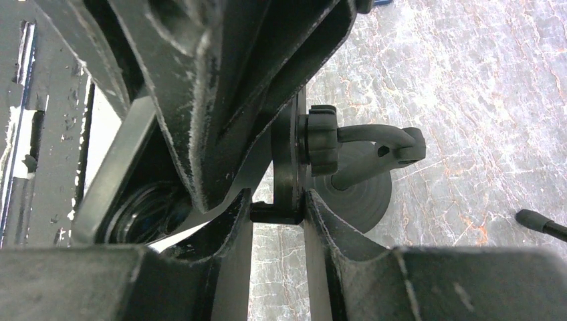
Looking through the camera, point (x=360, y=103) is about 0.322 metres away.
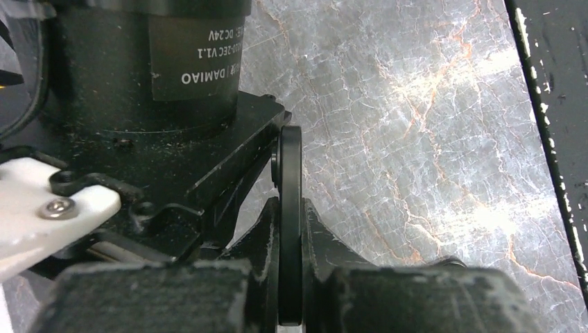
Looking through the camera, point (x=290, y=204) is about 0.099 metres away.
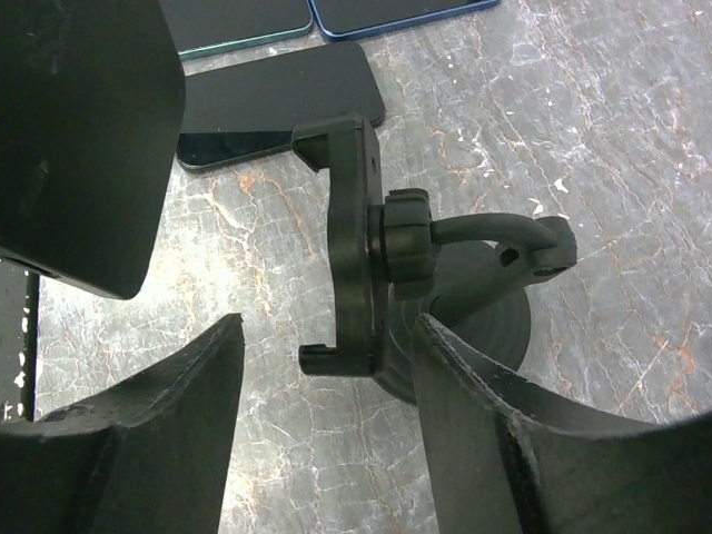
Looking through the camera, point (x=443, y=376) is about 0.107 metres away.
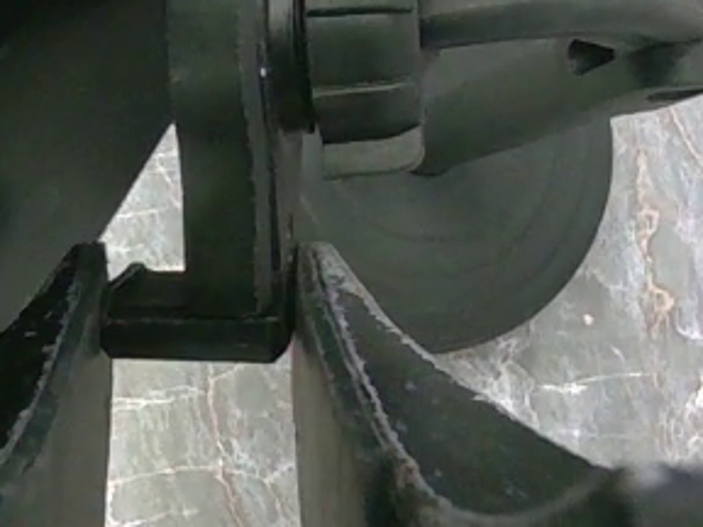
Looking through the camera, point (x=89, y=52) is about 0.131 metres away.
